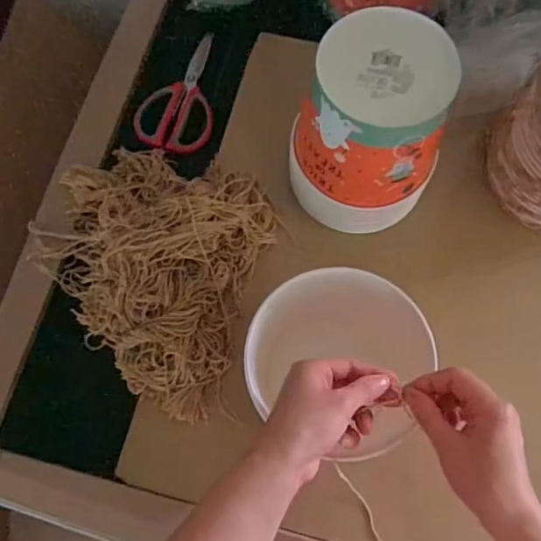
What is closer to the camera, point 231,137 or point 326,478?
point 326,478

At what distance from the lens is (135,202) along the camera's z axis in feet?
1.976

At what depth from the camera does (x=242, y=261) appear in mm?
599

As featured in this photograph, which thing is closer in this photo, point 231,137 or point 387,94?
point 387,94

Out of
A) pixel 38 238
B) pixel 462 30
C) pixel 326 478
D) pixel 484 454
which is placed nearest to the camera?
pixel 484 454

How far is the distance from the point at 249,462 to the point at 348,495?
230 mm

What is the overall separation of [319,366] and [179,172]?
0.331m

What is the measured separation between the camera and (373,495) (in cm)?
70.7

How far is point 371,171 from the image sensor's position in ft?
1.665

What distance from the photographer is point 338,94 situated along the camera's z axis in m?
0.463

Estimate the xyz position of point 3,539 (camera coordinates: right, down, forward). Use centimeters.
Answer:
(-52.5, 52.8, 103.0)

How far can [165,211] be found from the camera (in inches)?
22.34

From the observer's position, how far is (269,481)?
13.70 inches

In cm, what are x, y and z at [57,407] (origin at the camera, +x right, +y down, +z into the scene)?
(-23.4, 15.0, 57.6)

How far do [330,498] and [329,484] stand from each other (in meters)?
0.013

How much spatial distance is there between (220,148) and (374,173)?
0.741 feet

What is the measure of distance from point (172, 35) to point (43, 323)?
0.416 meters

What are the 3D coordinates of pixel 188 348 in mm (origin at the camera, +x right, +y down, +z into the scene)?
(-85, 81, 545)

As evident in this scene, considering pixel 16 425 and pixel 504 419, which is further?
pixel 16 425

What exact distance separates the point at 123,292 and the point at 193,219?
0.346ft

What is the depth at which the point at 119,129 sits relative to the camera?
0.665 metres

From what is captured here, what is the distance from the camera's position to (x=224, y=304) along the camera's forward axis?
58.7cm

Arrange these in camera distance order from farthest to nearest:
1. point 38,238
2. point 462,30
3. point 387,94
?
point 462,30, point 38,238, point 387,94
